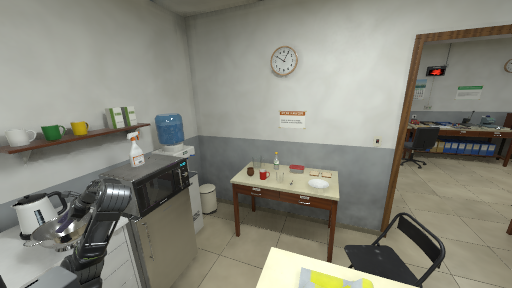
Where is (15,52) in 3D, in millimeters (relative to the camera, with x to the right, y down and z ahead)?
(-1469, -559, 1152)

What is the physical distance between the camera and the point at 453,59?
4.282 metres

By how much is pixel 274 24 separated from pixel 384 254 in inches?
92.83

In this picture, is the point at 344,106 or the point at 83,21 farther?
the point at 344,106

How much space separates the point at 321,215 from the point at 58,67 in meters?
2.897

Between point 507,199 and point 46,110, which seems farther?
point 507,199

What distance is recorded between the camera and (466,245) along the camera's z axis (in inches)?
81.25

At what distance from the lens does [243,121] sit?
248.2 centimetres

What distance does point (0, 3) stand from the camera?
108.8 centimetres

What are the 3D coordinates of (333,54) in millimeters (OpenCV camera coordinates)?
(787, -909, 1915)

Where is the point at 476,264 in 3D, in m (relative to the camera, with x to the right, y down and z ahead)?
(2.155, 1.178, 1.843)

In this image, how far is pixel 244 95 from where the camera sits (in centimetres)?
238.1

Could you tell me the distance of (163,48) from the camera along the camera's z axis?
2.142 meters

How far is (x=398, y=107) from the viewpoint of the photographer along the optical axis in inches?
72.30

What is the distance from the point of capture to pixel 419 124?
15.144 feet

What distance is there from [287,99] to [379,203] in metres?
1.579

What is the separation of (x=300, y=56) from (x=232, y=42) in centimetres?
83.9

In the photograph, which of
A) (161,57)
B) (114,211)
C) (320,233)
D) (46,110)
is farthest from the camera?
(320,233)

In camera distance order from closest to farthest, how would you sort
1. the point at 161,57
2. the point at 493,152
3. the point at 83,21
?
1. the point at 83,21
2. the point at 161,57
3. the point at 493,152

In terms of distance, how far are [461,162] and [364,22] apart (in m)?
4.668

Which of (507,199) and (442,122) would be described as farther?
(442,122)

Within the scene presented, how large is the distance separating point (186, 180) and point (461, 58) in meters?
6.234

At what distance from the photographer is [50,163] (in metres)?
1.335
